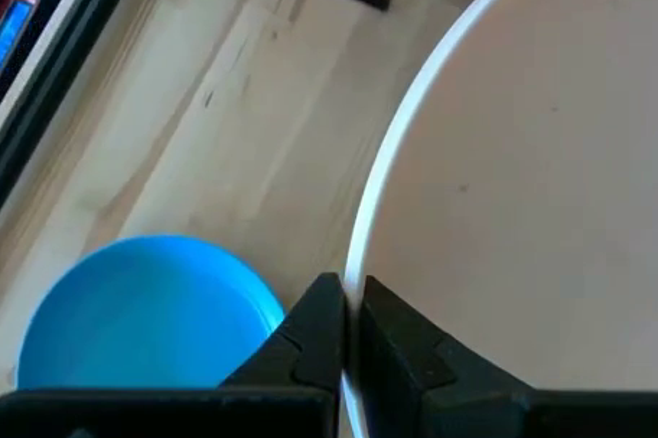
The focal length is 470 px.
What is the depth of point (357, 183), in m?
0.359
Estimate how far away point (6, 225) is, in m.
0.365
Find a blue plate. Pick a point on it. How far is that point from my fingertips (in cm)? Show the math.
Where the fingertips would meet: at (352, 297), depth ≈ 11.0 cm
Blue plate: at (159, 313), depth ≈ 34.7 cm
Ahead = object depth − fingertip depth = 34.7 − 11.0 = 23.7 cm
Right of the fingertips ≈ -12.1 cm
Down from the fingertips ≈ 5.4 cm
Straight-line distance = √(ahead² + right² + down²) = √(23.7² + (-12.1)² + 5.4²) = 27.2 cm
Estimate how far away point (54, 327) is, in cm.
33.1
